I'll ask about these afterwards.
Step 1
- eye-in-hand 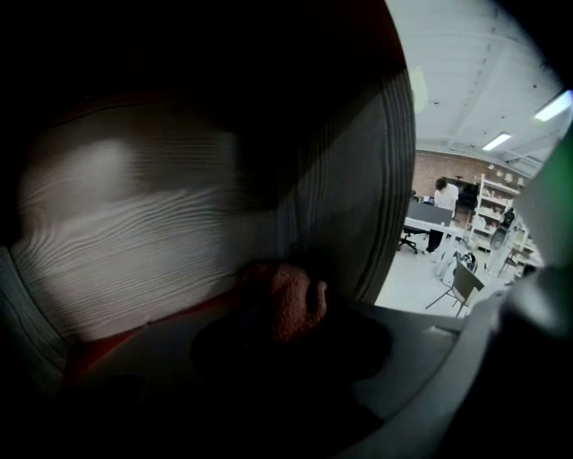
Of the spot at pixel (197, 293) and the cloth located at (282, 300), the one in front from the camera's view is the cloth located at (282, 300).
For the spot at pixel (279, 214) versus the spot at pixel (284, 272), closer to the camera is the spot at pixel (284, 272).
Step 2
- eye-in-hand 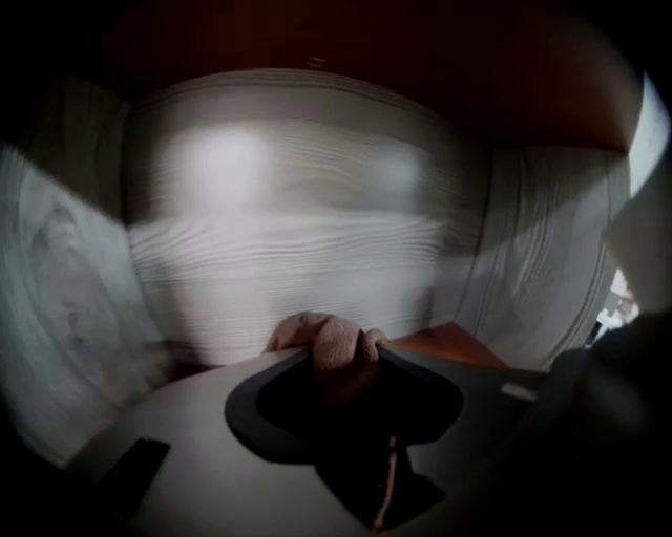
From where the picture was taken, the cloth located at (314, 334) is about 10.3 cm away.
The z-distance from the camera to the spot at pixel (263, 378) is 6.0 cm.
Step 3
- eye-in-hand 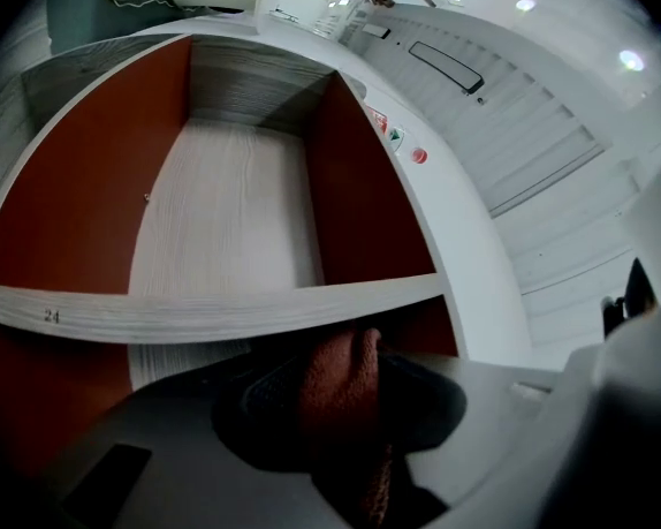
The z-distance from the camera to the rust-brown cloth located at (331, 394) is 7.1 cm.
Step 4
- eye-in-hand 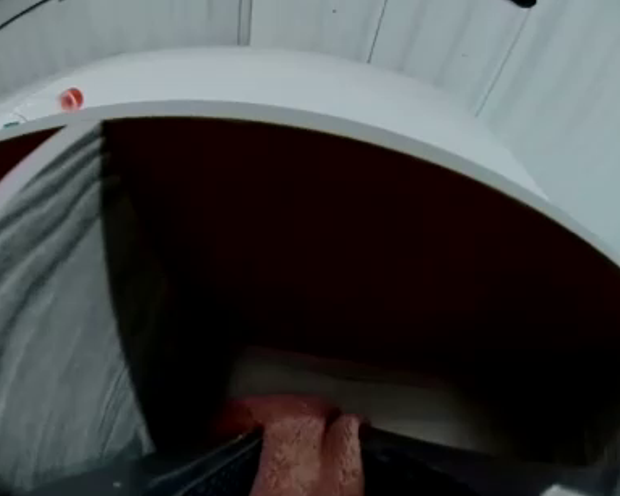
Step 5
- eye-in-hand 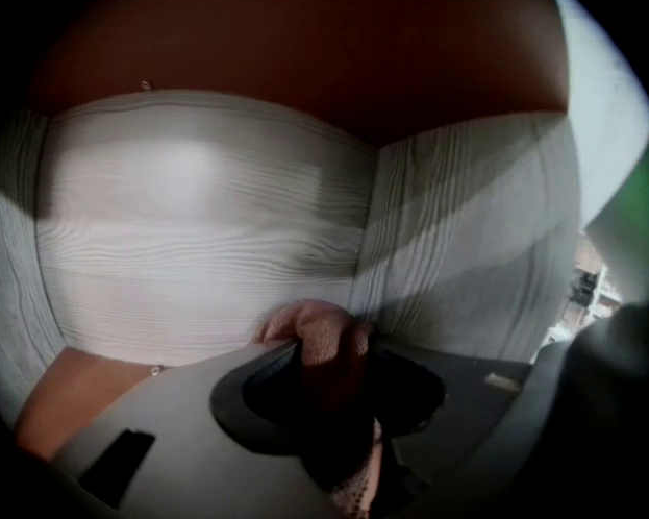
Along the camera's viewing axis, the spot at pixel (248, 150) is 8.2 cm out.
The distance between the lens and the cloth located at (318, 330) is 8.6 cm.
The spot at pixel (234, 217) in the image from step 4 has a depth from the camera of 7.0 cm.
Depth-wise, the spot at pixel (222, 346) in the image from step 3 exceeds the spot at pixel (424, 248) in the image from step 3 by 4.5 cm.
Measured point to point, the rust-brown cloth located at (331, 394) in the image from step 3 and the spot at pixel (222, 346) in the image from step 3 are 11.7 cm apart.
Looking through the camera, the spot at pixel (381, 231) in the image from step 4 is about 6.8 cm away.
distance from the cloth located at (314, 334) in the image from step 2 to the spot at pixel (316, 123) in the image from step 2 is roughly 12.9 cm
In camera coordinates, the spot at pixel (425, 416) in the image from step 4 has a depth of 12.9 cm.
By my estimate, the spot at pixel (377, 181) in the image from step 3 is 12.0 cm from the camera.
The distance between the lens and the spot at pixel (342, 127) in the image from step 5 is 9.6 cm.
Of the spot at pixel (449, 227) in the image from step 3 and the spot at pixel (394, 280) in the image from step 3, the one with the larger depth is the spot at pixel (449, 227) in the image from step 3.
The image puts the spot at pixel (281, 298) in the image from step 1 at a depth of 8.4 cm.
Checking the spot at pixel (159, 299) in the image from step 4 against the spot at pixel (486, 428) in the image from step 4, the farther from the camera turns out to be the spot at pixel (486, 428) in the image from step 4.
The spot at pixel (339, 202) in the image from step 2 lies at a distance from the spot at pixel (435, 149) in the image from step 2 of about 8.6 cm.
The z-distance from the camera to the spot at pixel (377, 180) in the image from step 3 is 12.0 cm.
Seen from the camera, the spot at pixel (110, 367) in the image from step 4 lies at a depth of 5.6 cm.
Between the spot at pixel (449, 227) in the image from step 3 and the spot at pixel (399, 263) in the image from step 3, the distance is 43.7 cm.
